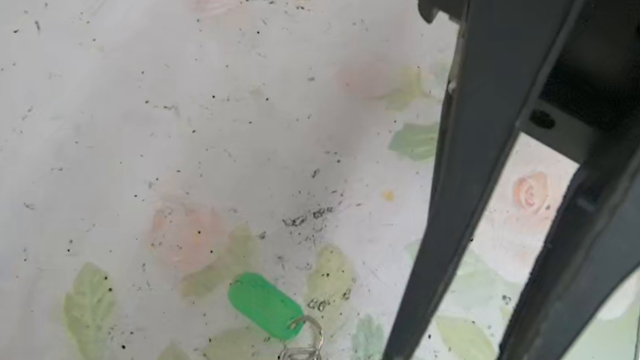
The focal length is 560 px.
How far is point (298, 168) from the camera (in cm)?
36.7
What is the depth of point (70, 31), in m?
0.400
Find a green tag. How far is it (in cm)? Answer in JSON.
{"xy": [257, 299], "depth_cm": 33.1}
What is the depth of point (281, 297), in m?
0.332
